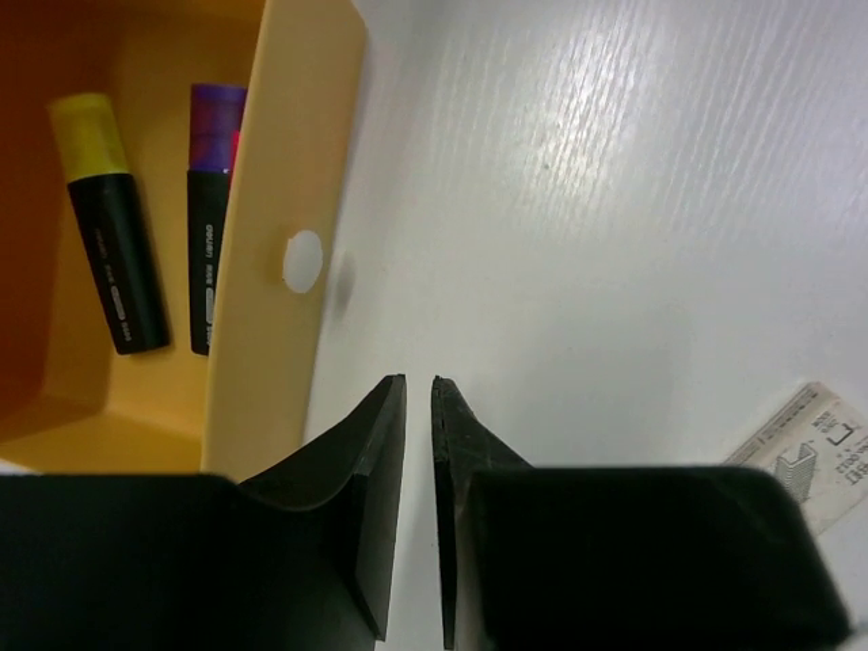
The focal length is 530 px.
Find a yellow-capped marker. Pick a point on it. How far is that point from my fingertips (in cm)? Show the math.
Where the fingertips would meet: at (415, 392), depth ≈ 14.9 cm
Yellow-capped marker: at (113, 231), depth ≈ 22.4 cm
Ahead = object depth - fingertip depth = 22.4 - 14.9 = 7.5 cm
Right of the fingertips ≈ -13.2 cm
Down from the fingertips ≈ -5.9 cm
Straight-line distance = √(ahead² + right² + down²) = √(7.5² + (-13.2)² + (-5.9)²) = 16.3 cm
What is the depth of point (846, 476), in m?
0.172
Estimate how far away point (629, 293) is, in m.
0.188
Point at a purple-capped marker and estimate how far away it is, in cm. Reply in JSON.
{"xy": [210, 231], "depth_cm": 21.5}
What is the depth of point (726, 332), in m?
0.181
